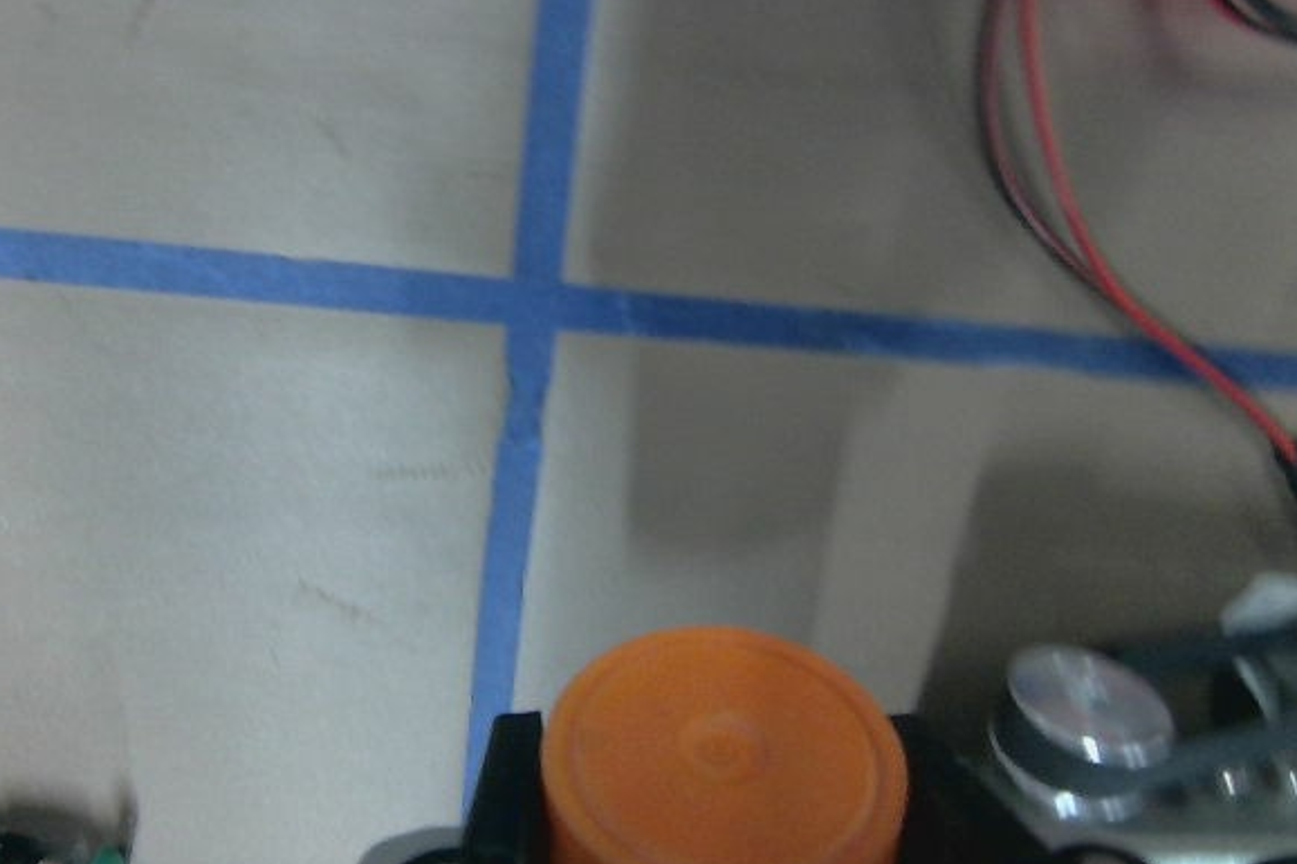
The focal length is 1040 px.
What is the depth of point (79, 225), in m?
0.193
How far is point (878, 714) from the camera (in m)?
0.139
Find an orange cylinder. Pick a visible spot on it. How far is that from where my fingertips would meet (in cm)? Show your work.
Where the fingertips would meet: at (708, 767), depth ≈ 16.0 cm
Orange cylinder: at (723, 777), depth ≈ 13.0 cm
Ahead = object depth - fingertip depth = 13.0 - 16.0 = -3.0 cm
Right of the fingertips ≈ 0.0 cm
Down from the fingertips ≈ -1.0 cm
Straight-line distance = √(ahead² + right² + down²) = √((-3.0)² + 0.0² + (-1.0)²) = 3.2 cm
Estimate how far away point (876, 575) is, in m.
0.243
